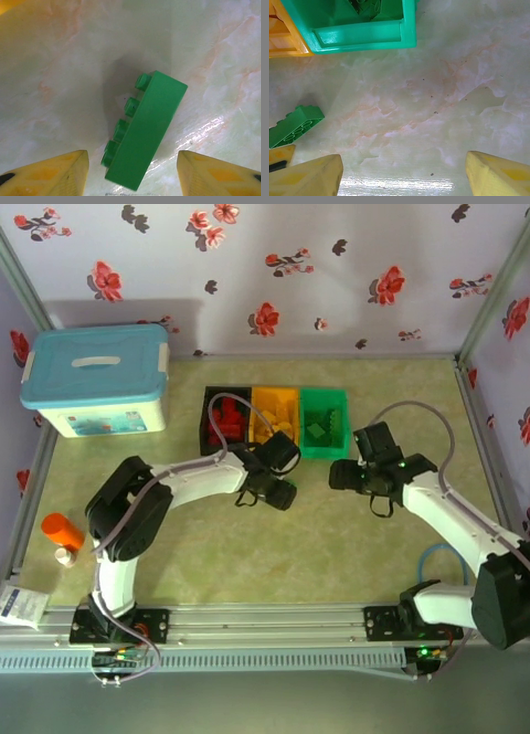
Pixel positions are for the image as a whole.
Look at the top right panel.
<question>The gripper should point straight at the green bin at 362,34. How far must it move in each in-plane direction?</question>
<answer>left by 4.1 centimetres, up by 6.3 centimetres</answer>
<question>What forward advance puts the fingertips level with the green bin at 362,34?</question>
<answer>approx. 10.7 centimetres</answer>
